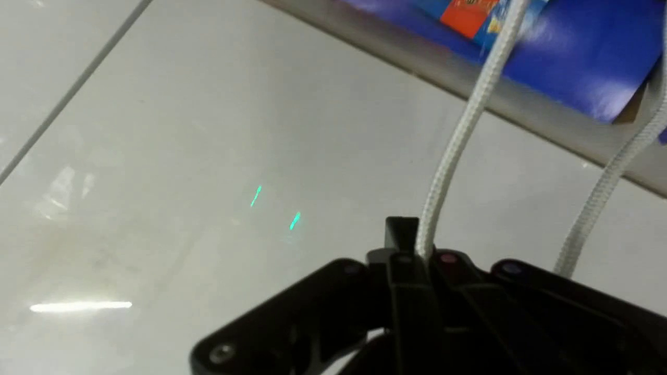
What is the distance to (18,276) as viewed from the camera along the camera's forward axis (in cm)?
26.8

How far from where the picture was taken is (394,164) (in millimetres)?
302

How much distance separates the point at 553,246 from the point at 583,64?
0.136 metres

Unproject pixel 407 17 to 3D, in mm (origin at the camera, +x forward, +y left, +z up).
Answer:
(294, -56, 132)

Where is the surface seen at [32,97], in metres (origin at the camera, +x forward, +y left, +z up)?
(0.303, 0.239, 0.073)

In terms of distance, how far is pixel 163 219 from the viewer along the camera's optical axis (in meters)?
0.282

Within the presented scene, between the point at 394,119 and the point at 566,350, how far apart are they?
0.827 ft

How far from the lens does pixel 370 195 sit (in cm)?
29.4

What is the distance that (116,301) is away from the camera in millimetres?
266

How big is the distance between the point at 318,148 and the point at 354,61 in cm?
8.5

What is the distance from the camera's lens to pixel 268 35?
1.074ft

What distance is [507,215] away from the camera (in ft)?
0.976

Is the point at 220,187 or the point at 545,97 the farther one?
the point at 545,97

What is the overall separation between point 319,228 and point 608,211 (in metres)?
0.227

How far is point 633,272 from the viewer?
289mm

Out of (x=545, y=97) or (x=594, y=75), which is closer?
(x=594, y=75)

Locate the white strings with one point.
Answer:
[477, 99]

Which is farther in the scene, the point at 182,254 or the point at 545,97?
the point at 545,97
